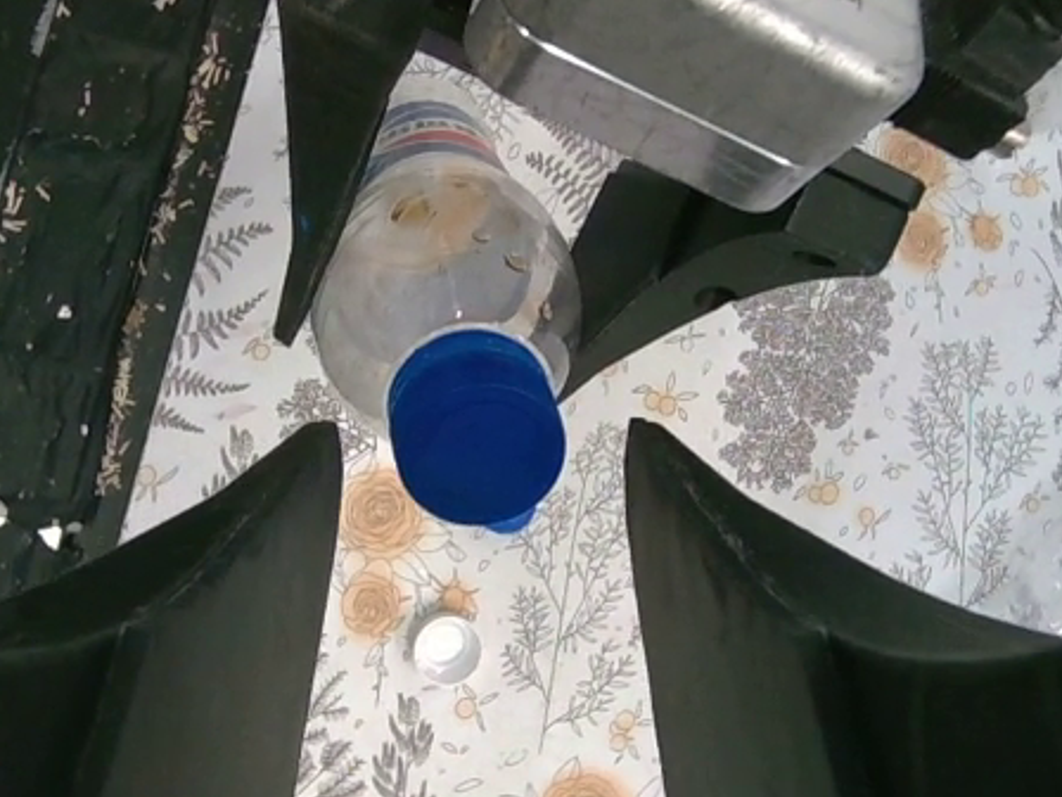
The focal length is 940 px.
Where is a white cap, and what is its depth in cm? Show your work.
Pixel: (446, 644)
Edge pixels: (446, 613), (446, 681)
Span in the image = 681 - 613 = 68 px
Real span ≈ 3.2 cm
Depth = focal length × real span / span in the image = 940 × 3.2 / 68 = 44.2 cm
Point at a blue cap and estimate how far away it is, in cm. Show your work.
Pixel: (477, 428)
Edge pixels: (456, 334), (498, 529)
Span in the image = √((498 - 456)² + (529 - 334)²) = 199 px
Real span ≈ 3.5 cm
Depth = focal length × real span / span in the image = 940 × 3.5 / 199 = 16.5 cm
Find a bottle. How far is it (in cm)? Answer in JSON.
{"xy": [446, 311], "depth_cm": 18.2}
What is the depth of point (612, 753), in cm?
43.7
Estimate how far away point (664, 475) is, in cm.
11.7
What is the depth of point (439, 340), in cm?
17.0
